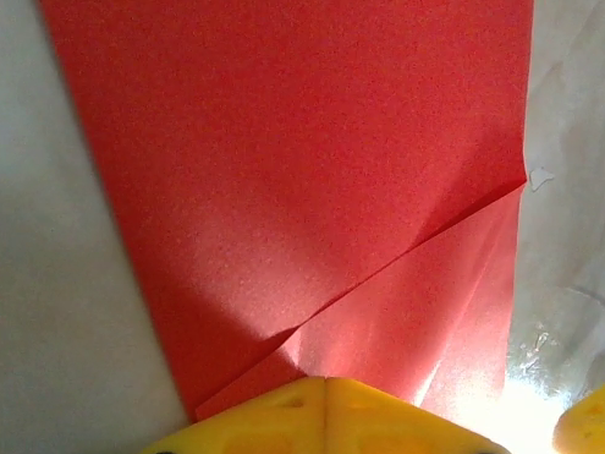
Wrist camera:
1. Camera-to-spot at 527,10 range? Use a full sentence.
The range from the camera to the spot at 527,10 is 4.1 in.
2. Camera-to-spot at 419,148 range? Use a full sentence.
The range from the camera to the spot at 419,148 is 3.7 in.
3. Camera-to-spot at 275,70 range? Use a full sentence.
The range from the camera to the spot at 275,70 is 2.6 in.
